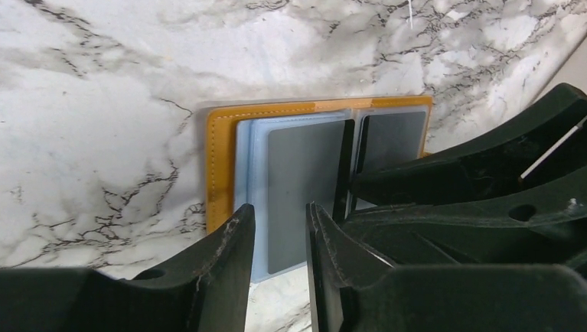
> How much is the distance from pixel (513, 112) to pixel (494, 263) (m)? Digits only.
0.214
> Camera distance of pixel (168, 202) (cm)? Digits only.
15.3
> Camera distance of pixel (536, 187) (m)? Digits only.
0.130
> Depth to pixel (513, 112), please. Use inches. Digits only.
12.0
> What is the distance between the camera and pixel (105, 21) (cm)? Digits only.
11.6
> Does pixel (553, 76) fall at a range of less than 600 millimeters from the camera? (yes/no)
yes
